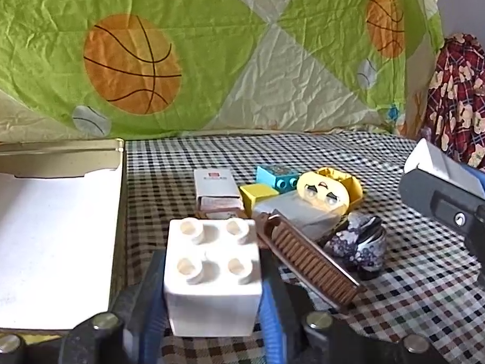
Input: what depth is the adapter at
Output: Somewhere near 13.8 cm.
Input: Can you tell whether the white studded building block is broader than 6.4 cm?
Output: Nope
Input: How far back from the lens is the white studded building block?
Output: 10.0 cm or so.
